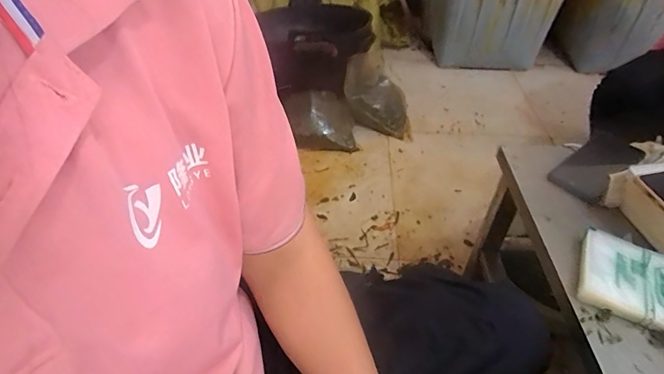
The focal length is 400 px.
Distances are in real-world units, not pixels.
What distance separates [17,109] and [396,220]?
3.644ft

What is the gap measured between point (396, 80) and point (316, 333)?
65.53 inches

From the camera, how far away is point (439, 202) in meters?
1.297

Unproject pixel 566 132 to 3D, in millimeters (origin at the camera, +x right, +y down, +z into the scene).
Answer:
(909, -207, 1572)

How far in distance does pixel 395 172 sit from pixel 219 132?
1.192 m

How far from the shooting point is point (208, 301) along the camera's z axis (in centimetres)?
26.9

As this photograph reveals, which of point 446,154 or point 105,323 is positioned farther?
point 446,154

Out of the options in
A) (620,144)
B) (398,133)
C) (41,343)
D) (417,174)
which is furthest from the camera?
(398,133)

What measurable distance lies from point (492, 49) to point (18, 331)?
6.834 feet

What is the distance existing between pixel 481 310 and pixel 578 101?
164.7 centimetres

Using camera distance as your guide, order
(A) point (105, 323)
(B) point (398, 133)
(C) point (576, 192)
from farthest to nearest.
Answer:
(B) point (398, 133) > (C) point (576, 192) > (A) point (105, 323)

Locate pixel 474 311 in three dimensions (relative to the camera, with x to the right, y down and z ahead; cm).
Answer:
(16.0, 14.0, 44.8)

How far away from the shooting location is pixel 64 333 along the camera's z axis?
0.188m

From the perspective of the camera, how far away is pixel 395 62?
6.753ft

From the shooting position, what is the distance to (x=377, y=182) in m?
1.354

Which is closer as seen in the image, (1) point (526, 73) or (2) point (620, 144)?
(2) point (620, 144)

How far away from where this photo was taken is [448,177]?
4.568ft

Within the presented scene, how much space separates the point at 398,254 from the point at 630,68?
78.4 cm

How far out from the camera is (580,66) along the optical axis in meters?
2.220

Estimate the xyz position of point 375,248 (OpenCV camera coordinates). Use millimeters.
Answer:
(123, 173, 1132)

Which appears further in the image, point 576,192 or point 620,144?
point 620,144

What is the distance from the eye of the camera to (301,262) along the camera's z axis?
1.279 feet

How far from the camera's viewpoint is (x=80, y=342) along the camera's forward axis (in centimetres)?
19.5
